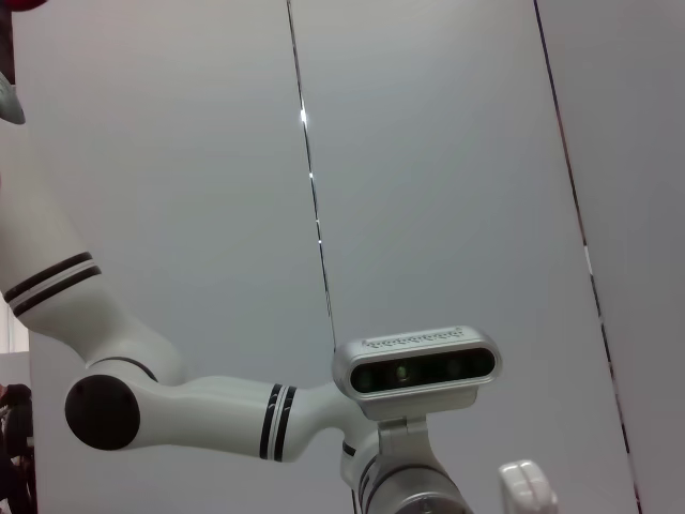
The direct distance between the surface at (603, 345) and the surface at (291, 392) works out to 60.0 centimeters.
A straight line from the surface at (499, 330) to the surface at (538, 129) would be 31.6 centimeters long.
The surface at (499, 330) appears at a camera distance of 94.6 centimeters.
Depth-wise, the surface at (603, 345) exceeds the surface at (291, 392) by 42.8 centimeters.
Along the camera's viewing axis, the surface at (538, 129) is 99.9 centimeters out.
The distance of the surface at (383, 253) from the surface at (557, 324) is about 27.6 centimeters.
